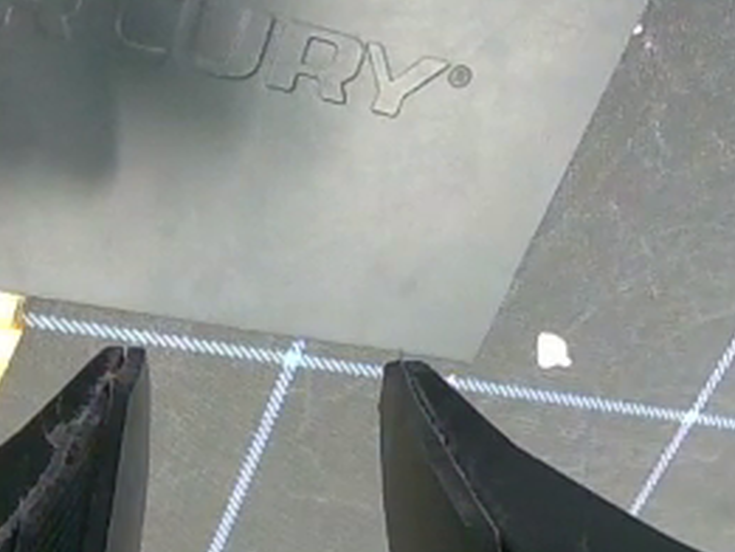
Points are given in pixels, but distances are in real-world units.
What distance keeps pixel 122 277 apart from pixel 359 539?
0.112 metres

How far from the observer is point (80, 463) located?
101mm

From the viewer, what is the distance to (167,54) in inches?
6.36

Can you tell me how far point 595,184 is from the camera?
22.8 centimetres

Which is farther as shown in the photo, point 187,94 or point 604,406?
point 604,406

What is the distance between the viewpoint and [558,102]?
18.5cm

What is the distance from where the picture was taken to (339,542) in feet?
0.863

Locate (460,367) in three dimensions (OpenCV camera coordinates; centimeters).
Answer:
(2.0, 2.0, 24.4)

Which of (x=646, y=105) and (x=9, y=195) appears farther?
(x=646, y=105)

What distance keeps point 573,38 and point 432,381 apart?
75 mm

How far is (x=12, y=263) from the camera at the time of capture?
17.2cm

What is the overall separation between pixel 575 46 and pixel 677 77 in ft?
0.158

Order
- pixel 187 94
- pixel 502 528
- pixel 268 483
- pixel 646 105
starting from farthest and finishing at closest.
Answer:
1. pixel 268 483
2. pixel 646 105
3. pixel 187 94
4. pixel 502 528

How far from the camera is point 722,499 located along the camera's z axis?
293 millimetres

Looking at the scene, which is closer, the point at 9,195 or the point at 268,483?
the point at 9,195

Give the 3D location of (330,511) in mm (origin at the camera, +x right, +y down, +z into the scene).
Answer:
(-9, 54, 257)

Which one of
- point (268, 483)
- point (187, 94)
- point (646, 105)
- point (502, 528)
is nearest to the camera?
point (502, 528)

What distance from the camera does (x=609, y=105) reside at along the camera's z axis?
0.716ft

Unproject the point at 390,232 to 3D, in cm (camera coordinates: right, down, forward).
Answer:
(0.4, -0.8, 18.9)

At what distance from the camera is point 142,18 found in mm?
157

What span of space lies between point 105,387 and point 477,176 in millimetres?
86

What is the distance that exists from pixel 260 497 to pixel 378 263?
8.0cm

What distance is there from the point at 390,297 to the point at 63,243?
2.28 inches
